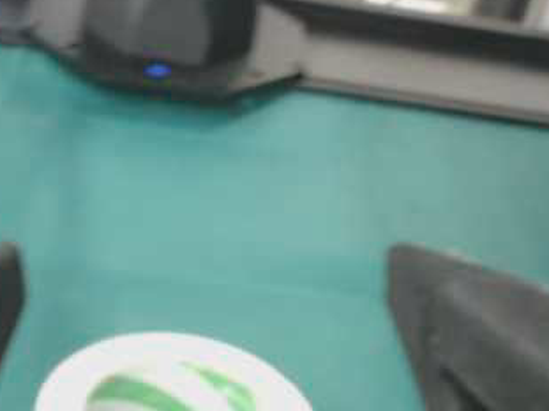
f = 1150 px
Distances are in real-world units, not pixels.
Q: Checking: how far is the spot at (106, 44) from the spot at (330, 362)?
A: The 3D distance between the spot at (106, 44) and the spot at (330, 362) comes to 352 mm.
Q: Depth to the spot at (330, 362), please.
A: The camera depth at the spot at (330, 362) is 577 mm.
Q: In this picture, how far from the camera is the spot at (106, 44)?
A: The camera depth at the spot at (106, 44) is 829 mm.
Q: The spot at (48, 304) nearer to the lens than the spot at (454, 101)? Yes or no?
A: Yes.
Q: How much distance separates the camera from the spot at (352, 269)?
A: The spot at (352, 269) lies at roughly 654 mm from the camera.
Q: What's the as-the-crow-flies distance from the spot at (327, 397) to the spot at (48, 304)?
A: The estimated distance from the spot at (48, 304) to the spot at (327, 397) is 148 mm.
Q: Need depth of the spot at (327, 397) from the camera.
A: The range from the camera to the spot at (327, 397) is 552 mm.
